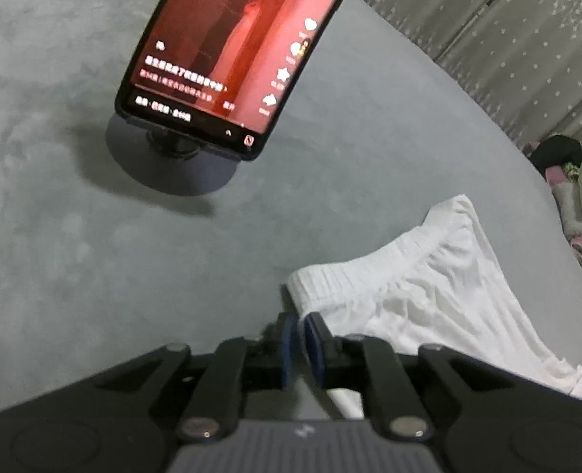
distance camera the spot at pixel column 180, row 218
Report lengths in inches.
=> The camera is 6.7 inches from the spot at pixel column 180, row 218.
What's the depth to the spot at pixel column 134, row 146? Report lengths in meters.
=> Looks like 0.179 meters.
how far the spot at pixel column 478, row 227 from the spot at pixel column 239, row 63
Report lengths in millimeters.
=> About 272 millimeters.
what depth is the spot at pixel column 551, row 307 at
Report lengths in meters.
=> 0.408 meters or so.
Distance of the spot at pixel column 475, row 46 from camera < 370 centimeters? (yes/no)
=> Yes.
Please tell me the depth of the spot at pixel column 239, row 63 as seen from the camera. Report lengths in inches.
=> I'd estimate 5.5 inches.
